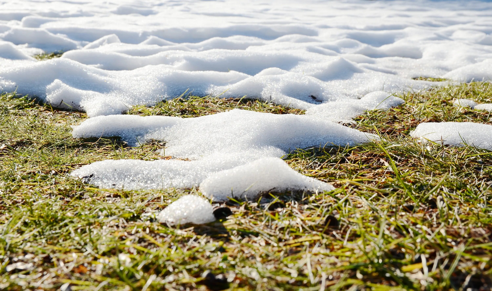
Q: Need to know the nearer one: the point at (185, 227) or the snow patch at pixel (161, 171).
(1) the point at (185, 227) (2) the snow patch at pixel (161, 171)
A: 1
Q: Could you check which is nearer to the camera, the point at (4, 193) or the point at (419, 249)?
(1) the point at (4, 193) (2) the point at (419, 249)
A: 2
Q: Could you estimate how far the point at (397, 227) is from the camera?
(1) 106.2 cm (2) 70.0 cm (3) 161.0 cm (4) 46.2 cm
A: 2
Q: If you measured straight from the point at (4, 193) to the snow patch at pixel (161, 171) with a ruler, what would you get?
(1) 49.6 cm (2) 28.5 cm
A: 2
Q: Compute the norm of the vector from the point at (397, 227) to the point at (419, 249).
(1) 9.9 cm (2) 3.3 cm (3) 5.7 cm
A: 3
